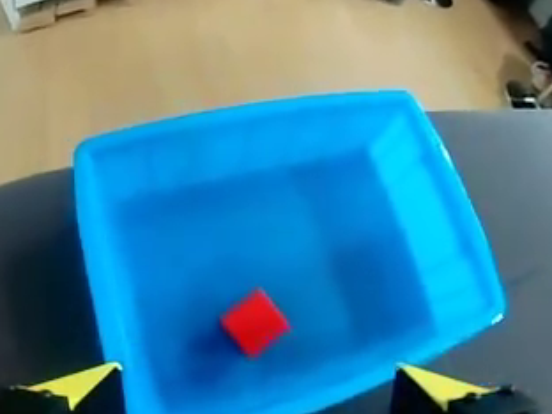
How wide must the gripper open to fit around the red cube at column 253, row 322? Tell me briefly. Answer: About 3.2 centimetres.
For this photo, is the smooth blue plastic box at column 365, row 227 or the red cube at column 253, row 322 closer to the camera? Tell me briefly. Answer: The red cube, by the look of it.
